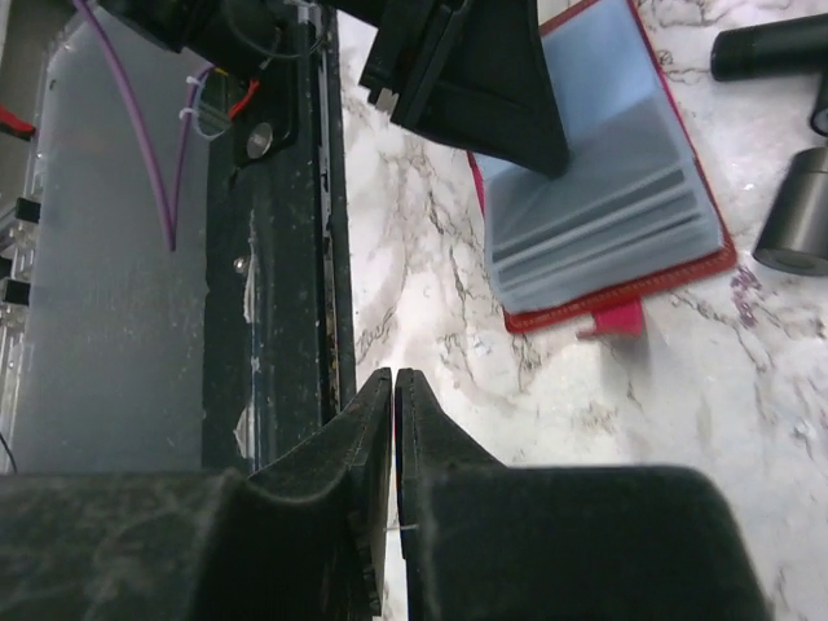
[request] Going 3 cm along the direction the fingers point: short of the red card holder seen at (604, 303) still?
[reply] Yes
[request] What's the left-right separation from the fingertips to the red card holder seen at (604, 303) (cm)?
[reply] Right: 9.1 cm
